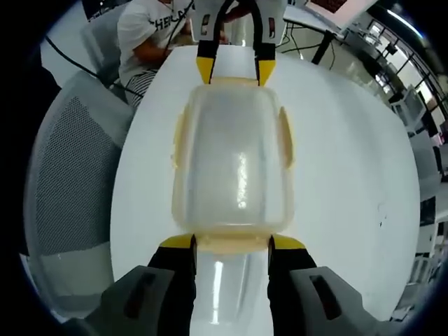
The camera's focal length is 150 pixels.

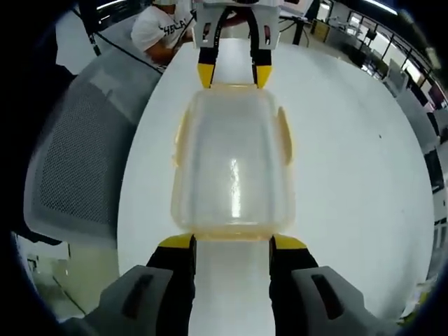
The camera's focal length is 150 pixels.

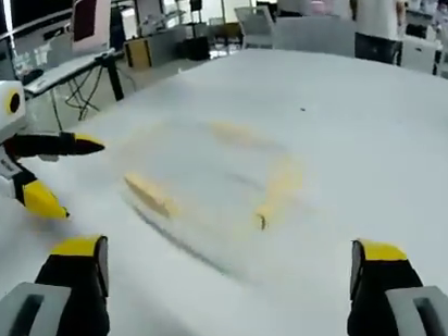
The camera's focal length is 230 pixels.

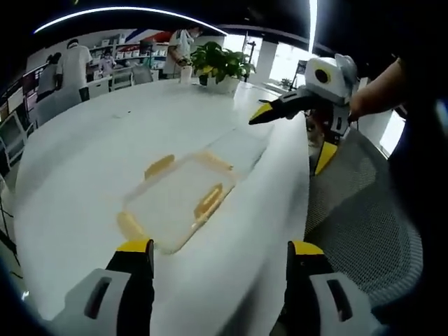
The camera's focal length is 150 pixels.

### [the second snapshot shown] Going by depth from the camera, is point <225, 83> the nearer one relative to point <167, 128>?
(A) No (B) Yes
A

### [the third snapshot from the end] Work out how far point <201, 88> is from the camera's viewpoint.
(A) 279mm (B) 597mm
A

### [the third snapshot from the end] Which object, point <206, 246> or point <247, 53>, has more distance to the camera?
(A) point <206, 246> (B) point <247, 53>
B

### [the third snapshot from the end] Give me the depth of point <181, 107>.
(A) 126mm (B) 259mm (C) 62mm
B

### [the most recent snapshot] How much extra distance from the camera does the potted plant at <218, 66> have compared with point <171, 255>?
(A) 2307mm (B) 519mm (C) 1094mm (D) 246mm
B

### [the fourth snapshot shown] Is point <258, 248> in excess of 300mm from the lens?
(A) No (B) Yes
A

